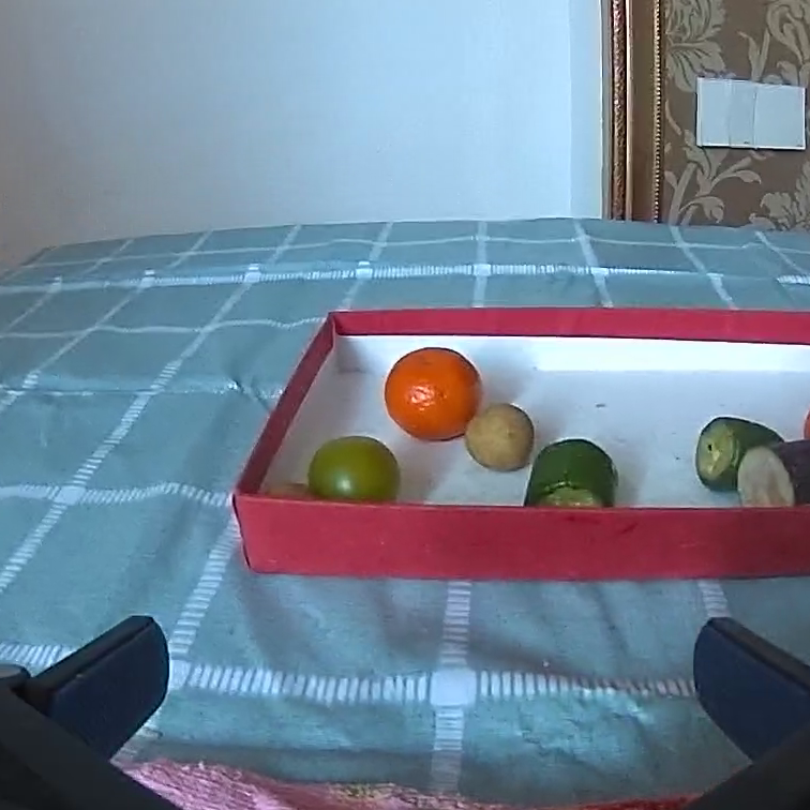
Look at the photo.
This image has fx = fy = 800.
A puck slides from the shallow red box seen at (636,540) horizontally toward the right border of the image. Will it go over the image's central vertical line? Return JSON. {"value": "no"}
If only the left half of the picture were kept, would the part of the shallow red box seen at (636,540) be cropped out? Return JSON. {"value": "yes"}
